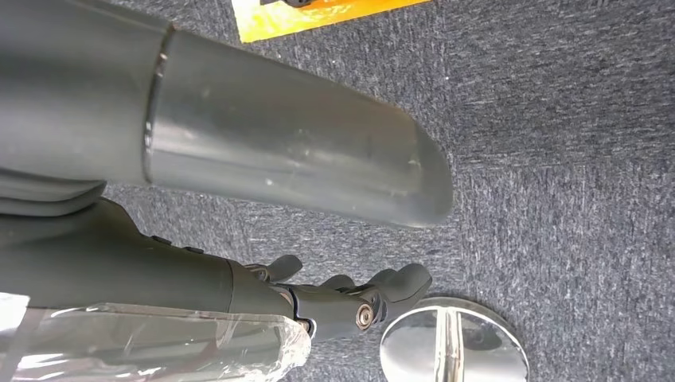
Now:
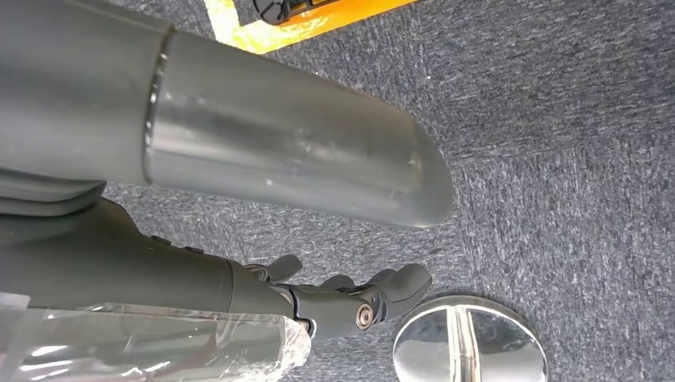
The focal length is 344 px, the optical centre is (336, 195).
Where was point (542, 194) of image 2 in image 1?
[547, 208]
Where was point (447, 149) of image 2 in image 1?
[457, 152]
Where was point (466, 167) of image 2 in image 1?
[474, 173]
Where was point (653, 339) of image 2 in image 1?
[638, 360]
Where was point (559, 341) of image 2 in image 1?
[545, 351]
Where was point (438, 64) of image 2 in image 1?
[458, 66]
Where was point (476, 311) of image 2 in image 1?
[466, 315]
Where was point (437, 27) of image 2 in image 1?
[461, 27]
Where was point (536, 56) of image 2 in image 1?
[559, 67]
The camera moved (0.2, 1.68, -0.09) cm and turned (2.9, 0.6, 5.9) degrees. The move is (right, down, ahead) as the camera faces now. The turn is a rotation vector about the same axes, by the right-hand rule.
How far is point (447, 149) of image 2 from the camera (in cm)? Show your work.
Same point in image 1: (457, 152)
Lens distortion: small
Corrected for the turn = (457, 152) rotated by (-2.9, -0.6, -5.9) degrees = (448, 158)
Shift in y = 158 - 149 = 9 px, too small to triangulate
Estimated depth ≈ 62.1 cm
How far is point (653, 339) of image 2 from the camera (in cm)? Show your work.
Same point in image 1: (638, 360)
Lens distortion: small
Corrected for the turn = (638, 360) rotated by (-2.9, -0.6, -5.9) degrees = (655, 348)
Shift in y = 348 - 339 = 9 px, too small to triangulate
Estimated depth ≈ 62.9 cm
